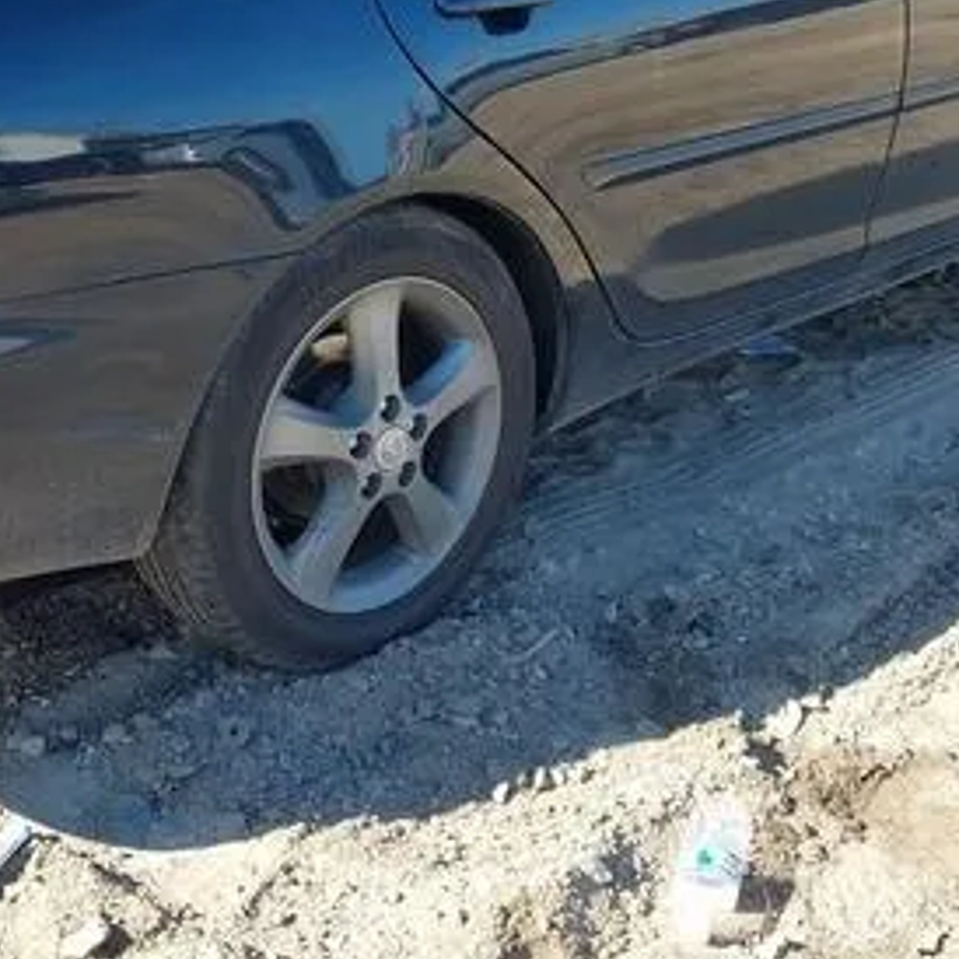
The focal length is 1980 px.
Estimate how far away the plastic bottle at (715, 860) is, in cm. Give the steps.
Opposite edges: (724, 795), (697, 942)
True size ≈ 20.2 cm
Size in the image = √((724 - 697)² + (942 - 795)²) = 149 px
Distance = focal length × true size / size in the image = 1980 × 20.2 / 149 = 268.4 cm
